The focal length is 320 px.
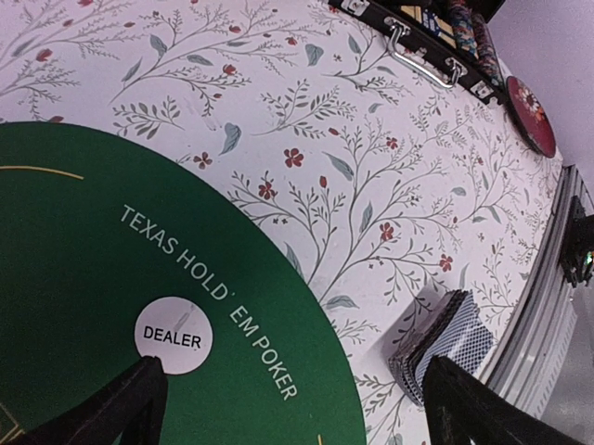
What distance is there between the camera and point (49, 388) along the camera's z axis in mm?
133

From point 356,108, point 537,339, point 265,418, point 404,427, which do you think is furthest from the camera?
point 537,339

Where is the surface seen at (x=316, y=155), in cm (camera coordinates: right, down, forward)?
(1.8, -5.0, 24.6)

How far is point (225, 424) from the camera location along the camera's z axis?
0.167 meters

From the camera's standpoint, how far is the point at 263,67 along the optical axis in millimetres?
251

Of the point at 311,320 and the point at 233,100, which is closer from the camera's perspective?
the point at 311,320

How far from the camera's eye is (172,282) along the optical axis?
18.1cm

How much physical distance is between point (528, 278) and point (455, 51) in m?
0.302

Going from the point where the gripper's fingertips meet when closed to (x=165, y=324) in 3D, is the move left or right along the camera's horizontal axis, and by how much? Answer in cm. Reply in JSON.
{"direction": "left", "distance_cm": 7.7}

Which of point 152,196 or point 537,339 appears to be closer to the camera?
point 152,196

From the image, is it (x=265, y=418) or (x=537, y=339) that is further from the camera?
(x=537, y=339)

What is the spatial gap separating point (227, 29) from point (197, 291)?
0.747 ft

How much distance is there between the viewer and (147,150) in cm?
19.6

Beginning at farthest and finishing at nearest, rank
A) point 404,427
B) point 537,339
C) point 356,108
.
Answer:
point 537,339, point 356,108, point 404,427

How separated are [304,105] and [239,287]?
0.519 feet

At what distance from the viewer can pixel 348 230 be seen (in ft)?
0.781

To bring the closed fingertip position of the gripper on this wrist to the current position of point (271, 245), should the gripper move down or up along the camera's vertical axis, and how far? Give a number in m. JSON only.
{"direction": "up", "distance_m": 0.034}

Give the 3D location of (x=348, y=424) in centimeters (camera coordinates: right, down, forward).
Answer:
(3.9, 15.0, 19.4)

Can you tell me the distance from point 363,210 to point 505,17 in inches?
21.93

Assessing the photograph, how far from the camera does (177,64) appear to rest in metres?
0.223

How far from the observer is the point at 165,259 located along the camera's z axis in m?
0.183

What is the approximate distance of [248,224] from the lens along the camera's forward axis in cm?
20.9

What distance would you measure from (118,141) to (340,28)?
0.261m

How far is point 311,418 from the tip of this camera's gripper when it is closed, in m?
0.127

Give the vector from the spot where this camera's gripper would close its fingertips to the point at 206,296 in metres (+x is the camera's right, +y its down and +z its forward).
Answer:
(-0.054, -0.004, 0.093)

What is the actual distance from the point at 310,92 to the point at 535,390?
17.50 inches

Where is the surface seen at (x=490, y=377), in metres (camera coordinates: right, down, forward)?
(0.207, 0.168, 0.260)
